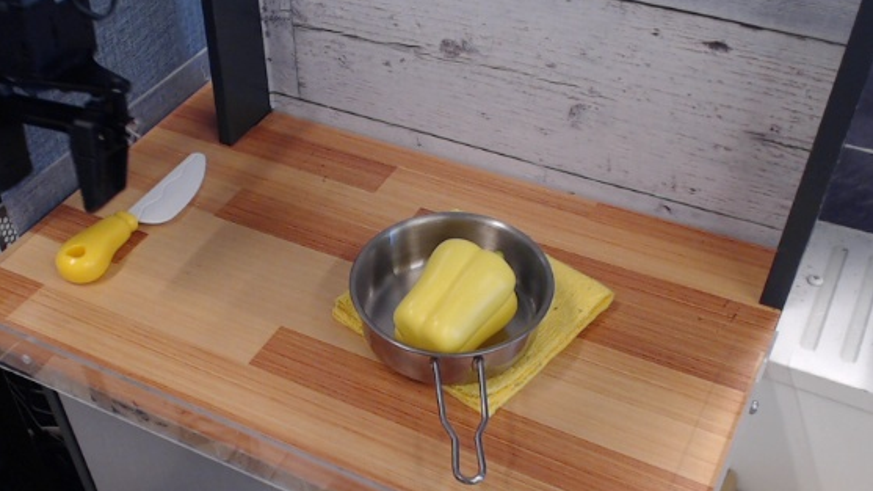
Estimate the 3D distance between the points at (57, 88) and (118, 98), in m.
0.028
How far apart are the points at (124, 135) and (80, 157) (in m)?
0.025
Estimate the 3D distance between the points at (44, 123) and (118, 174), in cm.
4.2
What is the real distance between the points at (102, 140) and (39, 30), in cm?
5.4
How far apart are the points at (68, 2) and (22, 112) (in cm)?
5.8
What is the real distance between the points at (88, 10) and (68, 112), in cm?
4.9
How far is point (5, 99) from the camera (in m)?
0.460
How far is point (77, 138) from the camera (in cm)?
44.3
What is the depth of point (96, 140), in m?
0.442
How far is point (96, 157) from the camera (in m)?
0.447
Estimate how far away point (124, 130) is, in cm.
44.3
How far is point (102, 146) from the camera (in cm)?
44.8
